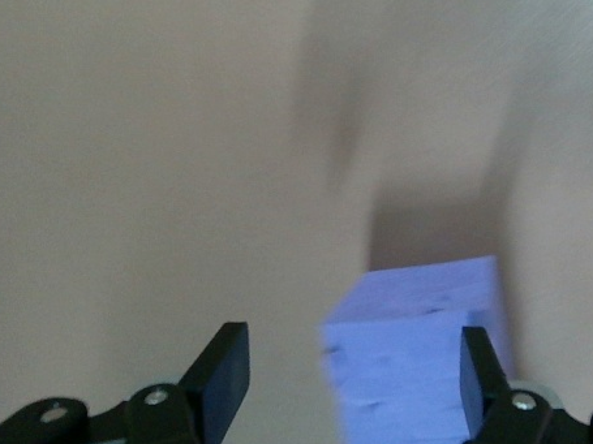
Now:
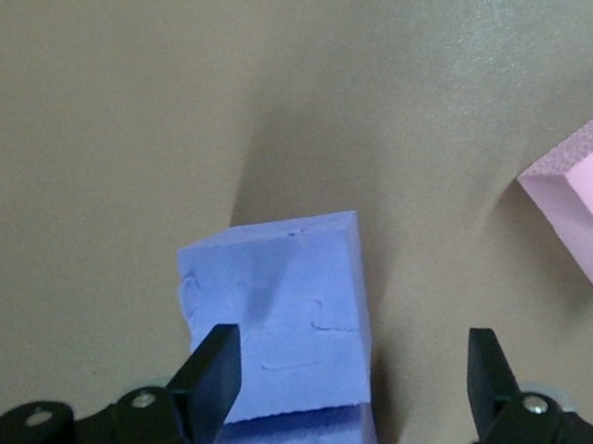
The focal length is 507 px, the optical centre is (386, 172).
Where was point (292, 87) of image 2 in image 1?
[398, 126]
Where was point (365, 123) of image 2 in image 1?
[479, 151]
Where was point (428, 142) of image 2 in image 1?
[550, 162]
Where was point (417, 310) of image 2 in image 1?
[561, 337]
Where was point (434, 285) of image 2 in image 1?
[576, 311]
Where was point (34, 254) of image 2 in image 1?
[197, 309]
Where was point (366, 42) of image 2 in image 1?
[468, 65]
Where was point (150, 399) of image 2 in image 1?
on the gripper
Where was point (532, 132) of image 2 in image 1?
out of view
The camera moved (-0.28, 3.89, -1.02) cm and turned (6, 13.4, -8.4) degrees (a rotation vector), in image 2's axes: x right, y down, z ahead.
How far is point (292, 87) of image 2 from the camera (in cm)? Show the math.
In image 1: (398, 126)
Lens distortion: small
With the camera's turn undone = (398, 126) rotated by (-6, -13.4, 8.4) degrees = (281, 172)
Disparity in y = 172 − 87 = 85 px
Pixels from centre = 172 − 172 = 0 px
Depth = (focal length × move down − pixels from centre × move ahead) ÷ disparity = (507 × 3.89 − 0 × (-1.02)) ÷ 85 = (1972.23 − 0) ÷ 85 = 1972.23 ÷ 85 = 23.2 cm
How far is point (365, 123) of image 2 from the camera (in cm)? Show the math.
In image 1: (479, 151)
Lens distortion: small
With the camera's turn undone = (479, 151) rotated by (-6, -13.4, 8.4) degrees = (358, 209)
Disparity in y = 209 − 123 = 86 px
Pixels from centre = 209 − 172 = 37 px
Depth = (focal length × move down − pixels from centre × move ahead) ÷ disparity = (507 × 3.89 − 37 × (-1.02)) ÷ 86 = (1972.23 − (-37.74)) ÷ 86 = 2009.97 ÷ 86 = 23.4 cm
